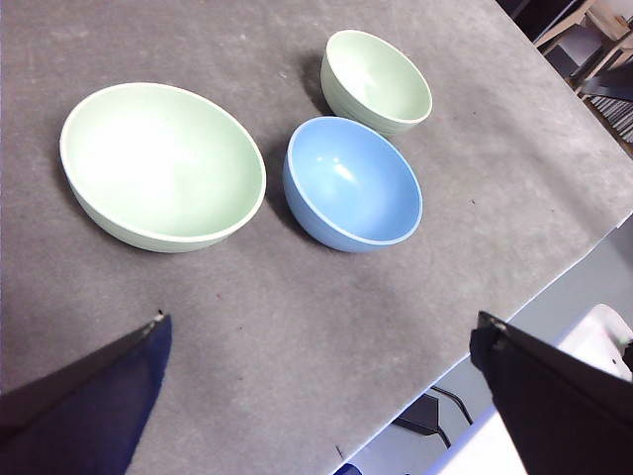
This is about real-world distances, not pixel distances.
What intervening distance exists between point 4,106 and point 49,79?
4.6 cm

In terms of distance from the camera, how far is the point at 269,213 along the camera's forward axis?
40.4 cm

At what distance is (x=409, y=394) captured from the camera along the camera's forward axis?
0.37 meters

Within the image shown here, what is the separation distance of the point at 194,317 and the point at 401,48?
52.9 centimetres

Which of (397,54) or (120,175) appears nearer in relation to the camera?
(120,175)

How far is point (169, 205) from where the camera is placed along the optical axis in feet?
1.17

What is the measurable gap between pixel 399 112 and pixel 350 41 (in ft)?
0.33

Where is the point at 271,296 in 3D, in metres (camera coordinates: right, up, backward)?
(-0.042, -0.047, -0.361)

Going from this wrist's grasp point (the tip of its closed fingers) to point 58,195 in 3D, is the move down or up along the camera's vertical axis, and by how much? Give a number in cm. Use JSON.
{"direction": "up", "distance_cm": 5.8}

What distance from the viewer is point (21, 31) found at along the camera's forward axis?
379mm

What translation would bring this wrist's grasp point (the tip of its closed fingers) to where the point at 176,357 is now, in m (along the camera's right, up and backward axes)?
(-0.099, -0.054, -0.171)

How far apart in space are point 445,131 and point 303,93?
0.21 m

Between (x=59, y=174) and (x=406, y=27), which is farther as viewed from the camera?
(x=406, y=27)

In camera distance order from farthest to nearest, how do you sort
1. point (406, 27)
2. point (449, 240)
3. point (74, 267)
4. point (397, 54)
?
point (406, 27) → point (397, 54) → point (449, 240) → point (74, 267)

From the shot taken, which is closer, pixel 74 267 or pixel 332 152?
pixel 74 267

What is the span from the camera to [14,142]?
0.33 m

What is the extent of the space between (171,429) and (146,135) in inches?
13.51

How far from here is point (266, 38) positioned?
533 millimetres

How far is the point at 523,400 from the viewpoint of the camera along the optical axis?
3.69 inches

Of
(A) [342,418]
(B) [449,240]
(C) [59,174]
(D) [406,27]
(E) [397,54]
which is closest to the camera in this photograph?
(A) [342,418]

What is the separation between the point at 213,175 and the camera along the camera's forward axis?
371 mm

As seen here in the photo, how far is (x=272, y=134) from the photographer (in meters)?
0.46

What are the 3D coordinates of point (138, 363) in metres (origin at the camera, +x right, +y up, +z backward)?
(-0.039, -0.026, -0.095)

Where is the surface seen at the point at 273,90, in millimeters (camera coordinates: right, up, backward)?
(-55, 162, -492)

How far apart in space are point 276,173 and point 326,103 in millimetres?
143

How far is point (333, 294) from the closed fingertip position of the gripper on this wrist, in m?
0.26

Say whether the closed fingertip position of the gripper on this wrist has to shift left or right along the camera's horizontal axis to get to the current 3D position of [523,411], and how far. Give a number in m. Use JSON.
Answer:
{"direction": "right", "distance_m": 0.042}
